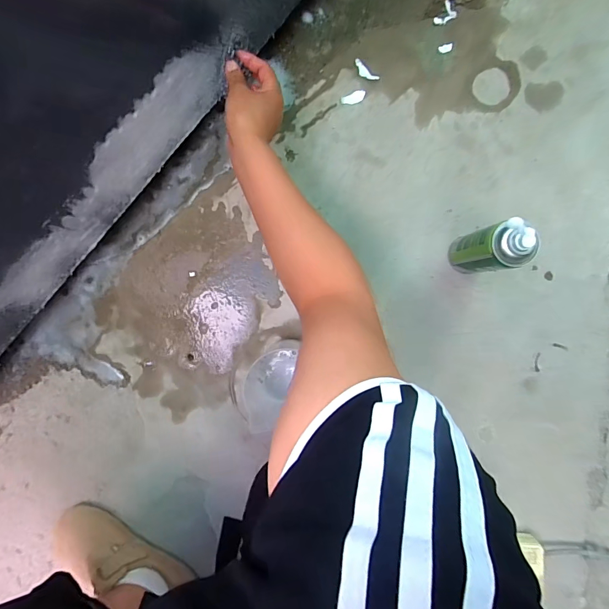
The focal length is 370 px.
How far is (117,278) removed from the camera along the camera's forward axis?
63.6 cm

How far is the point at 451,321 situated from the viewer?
2.043 ft

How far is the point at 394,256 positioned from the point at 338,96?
290mm

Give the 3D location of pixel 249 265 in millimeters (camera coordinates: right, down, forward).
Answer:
(-91, -68, 635)

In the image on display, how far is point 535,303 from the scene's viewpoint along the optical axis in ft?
2.01

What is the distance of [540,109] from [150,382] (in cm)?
79.6

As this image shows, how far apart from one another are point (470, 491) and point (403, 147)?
1.906 ft

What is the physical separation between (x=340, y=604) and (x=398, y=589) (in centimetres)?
2.3

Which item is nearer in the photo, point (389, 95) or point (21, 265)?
point (21, 265)

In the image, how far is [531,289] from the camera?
62.2 centimetres

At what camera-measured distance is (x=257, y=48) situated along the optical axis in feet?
1.79

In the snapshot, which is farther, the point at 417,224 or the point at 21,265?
the point at 417,224

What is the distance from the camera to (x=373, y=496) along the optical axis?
171 millimetres

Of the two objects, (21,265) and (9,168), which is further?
(9,168)

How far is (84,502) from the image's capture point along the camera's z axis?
0.64 meters

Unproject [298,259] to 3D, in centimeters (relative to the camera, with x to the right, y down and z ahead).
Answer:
(-0.6, -5.0, 40.3)

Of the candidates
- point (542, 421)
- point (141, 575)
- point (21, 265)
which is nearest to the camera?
point (21, 265)

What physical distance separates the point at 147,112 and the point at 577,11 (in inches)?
28.45

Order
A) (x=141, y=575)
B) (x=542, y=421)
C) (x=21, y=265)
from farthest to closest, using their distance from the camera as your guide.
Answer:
(x=542, y=421) > (x=141, y=575) > (x=21, y=265)

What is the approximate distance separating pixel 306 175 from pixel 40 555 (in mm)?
770

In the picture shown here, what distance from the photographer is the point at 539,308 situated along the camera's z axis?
24.07 inches

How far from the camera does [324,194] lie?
2.096 feet

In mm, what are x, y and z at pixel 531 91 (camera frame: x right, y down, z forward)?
(384, -362, 603)
